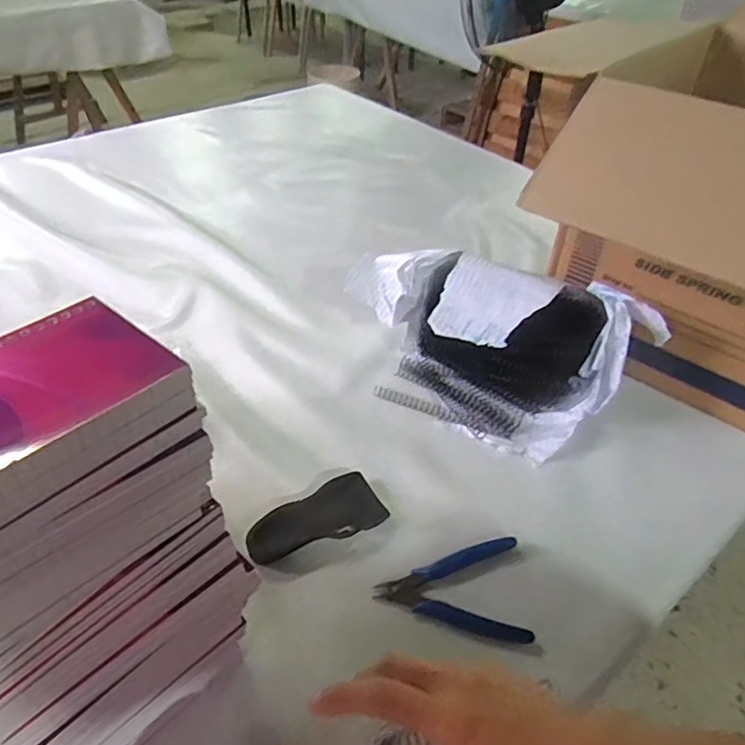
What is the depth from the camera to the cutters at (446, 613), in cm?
45.9
